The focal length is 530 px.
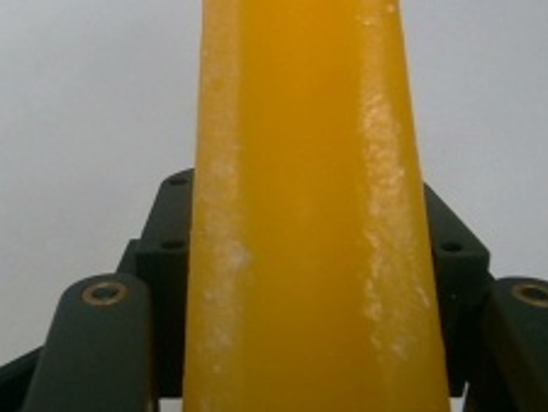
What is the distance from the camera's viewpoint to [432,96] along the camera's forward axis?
24.1 cm

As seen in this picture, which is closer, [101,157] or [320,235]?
[320,235]

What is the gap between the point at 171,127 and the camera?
0.219 metres

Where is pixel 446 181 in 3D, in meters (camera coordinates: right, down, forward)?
(0.073, -0.010, 0.227)

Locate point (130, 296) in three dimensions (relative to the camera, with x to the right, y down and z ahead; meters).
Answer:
(-0.021, 0.013, 0.075)

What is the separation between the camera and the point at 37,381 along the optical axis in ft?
0.192

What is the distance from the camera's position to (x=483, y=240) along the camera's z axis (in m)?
0.219

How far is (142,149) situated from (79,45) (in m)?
0.058

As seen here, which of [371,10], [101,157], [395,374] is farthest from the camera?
[101,157]

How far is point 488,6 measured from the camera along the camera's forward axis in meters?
0.264

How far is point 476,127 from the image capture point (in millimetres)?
239

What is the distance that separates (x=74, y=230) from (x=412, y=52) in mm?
169

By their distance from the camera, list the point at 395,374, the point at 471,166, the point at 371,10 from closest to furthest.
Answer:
1. the point at 395,374
2. the point at 371,10
3. the point at 471,166

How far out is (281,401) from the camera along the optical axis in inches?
2.65

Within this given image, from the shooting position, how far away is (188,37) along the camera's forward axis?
23.6 cm

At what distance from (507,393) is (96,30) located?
0.219 meters

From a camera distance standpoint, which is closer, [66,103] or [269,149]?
[269,149]

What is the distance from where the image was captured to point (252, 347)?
0.070 meters

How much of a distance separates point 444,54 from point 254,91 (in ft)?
0.626

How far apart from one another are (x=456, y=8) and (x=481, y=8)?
0.042 feet

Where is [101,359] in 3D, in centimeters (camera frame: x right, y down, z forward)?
(-2.1, 1.9, 6.3)

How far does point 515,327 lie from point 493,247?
0.160m

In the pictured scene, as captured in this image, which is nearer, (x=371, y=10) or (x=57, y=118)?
(x=371, y=10)
